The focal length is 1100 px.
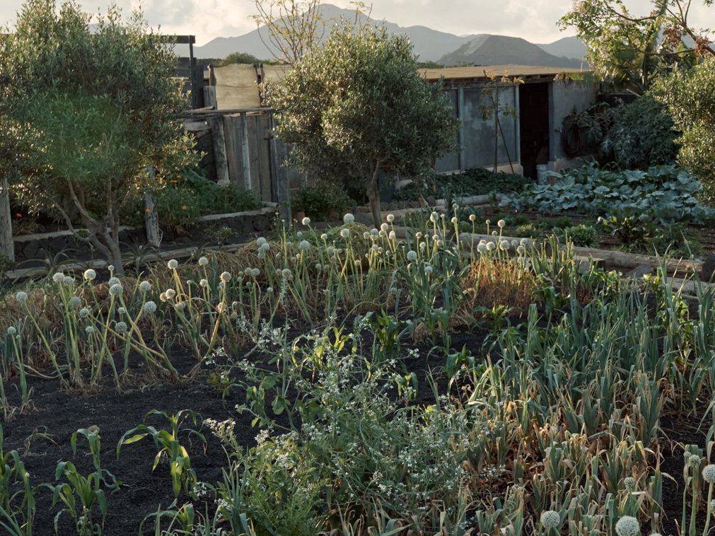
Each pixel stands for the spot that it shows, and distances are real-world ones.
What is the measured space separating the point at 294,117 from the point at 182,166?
240 centimetres

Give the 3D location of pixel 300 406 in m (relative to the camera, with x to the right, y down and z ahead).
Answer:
(-0.23, 0.60, 4.86)

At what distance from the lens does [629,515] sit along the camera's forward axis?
3614 millimetres

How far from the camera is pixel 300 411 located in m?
5.06

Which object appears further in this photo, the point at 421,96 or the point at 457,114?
the point at 457,114

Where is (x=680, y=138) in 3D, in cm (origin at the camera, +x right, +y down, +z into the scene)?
(344, -139, 1142)

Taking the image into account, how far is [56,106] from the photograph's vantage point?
35.7ft

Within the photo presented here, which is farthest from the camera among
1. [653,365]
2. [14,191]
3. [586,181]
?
[586,181]

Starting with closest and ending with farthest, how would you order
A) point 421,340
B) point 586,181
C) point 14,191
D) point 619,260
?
point 421,340, point 619,260, point 14,191, point 586,181

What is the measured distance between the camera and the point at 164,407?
5915 mm

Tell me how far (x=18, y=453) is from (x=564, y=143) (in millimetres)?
18536

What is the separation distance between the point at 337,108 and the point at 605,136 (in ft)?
33.0

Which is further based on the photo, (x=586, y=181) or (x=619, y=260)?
(x=586, y=181)

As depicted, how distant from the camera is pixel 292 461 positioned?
4.17 metres

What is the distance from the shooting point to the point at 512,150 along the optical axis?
22.2m

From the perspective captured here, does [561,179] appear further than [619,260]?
Yes

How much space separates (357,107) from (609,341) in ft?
27.4

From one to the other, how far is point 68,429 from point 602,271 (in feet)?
11.3

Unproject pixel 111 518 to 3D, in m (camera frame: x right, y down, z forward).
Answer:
(-0.95, 0.99, 4.60)

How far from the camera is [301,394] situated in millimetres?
5731

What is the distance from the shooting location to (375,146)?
1345cm

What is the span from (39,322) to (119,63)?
4.65 metres

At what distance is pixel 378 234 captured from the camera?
26.6ft
